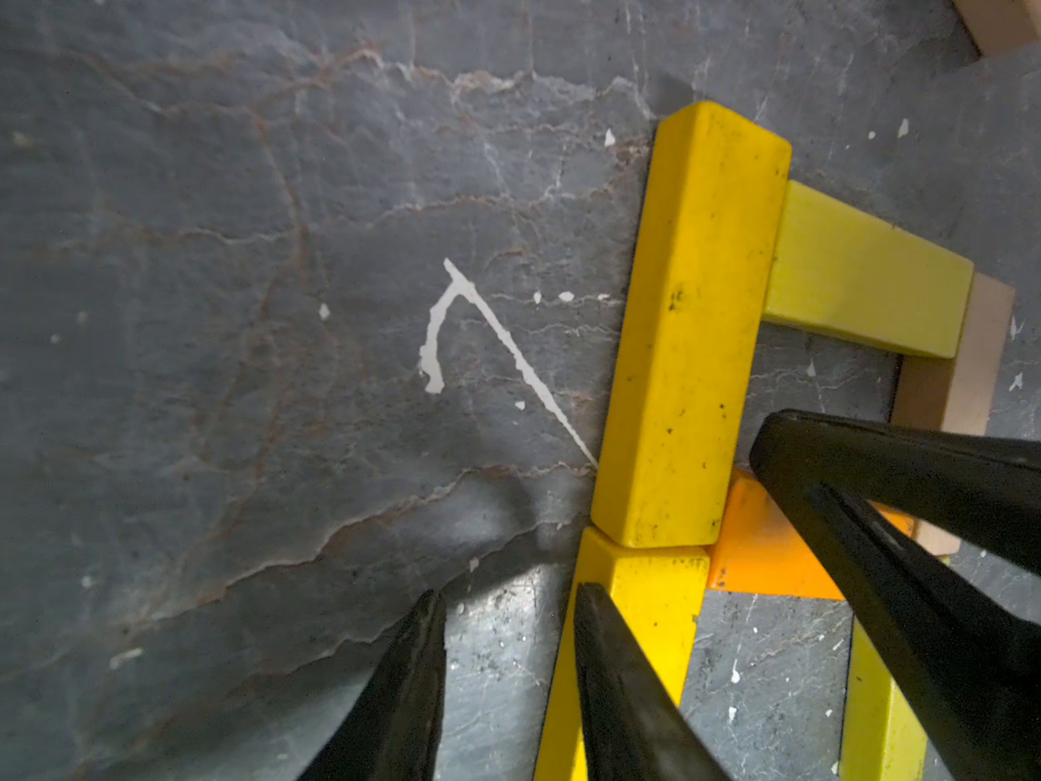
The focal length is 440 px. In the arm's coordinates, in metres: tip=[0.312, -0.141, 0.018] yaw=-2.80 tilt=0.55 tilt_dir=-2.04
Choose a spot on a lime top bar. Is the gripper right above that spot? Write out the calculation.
Lime top bar: pixel (861, 271)
Spot straight below the gripper: (499, 604)
Error right in the picture ≈ 0.096 m
Error up in the picture ≈ 0.073 m
Picture right, in the arm's axes = (cos(yaw), sin(yaw)) = (cos(-2.80), sin(-2.80)) = (-0.942, -0.335)
Picture up, in the arm's axes = (-sin(yaw), cos(yaw)) = (0.335, -0.942)
Move = error right × picture right + error up × picture up = 0.096 × (-0.942, -0.335) + 0.073 × (0.335, -0.942) = (-0.066, -0.101) m
Goal = tip + move = (0.312, -0.141) + (-0.066, -0.101) = (0.246, -0.242) m
Distance to move = √((-0.066)² + (-0.101)²) = 0.121 m
Lined up (within 0.02 m)? 0.121 ≥ 0.02, so no
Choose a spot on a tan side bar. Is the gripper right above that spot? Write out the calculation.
Tan side bar: pixel (982, 352)
Spot straight below the gripper: (499, 604)
Error right in the picture ≈ 0.165 m
Error up in the picture ≈ 0.051 m
Picture right, in the arm's axes = (cos(yaw), sin(yaw)) = (cos(-2.80), sin(-2.80)) = (-0.942, -0.335)
Picture up, in the arm's axes = (-sin(yaw), cos(yaw)) = (0.335, -0.942)
Move = error right × picture right + error up × picture up = 0.165 × (-0.942, -0.335) + 0.051 × (0.335, -0.942) = (-0.138, -0.103) m
Goal = tip + move = (0.312, -0.141) + (-0.138, -0.103) = (0.174, -0.244) m
Distance to move = √((-0.138)² + (-0.103)²) = 0.172 m
Lined up (within 0.02 m)? 0.172 ≥ 0.02, so no
